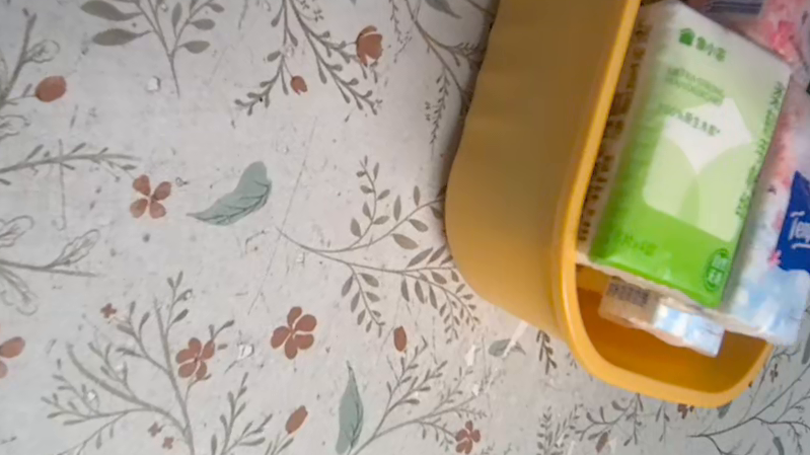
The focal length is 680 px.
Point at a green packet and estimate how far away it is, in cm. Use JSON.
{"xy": [700, 88], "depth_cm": 18.8}
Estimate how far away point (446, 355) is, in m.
0.270
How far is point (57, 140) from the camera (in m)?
0.177
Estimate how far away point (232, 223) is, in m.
0.209
